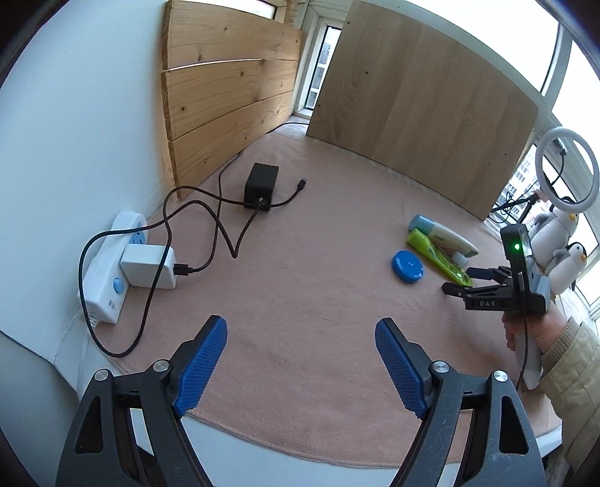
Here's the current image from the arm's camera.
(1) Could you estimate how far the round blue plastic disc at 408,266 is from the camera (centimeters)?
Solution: 29.7 centimeters
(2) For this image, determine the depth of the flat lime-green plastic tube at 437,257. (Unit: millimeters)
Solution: 324 millimeters
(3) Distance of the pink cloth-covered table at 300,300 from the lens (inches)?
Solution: 9.7 inches
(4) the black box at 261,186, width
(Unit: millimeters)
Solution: 37 millimeters
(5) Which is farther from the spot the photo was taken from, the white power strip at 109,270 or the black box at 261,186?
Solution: The black box
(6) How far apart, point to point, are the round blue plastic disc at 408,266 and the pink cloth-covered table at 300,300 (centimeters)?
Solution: 16.1 centimeters
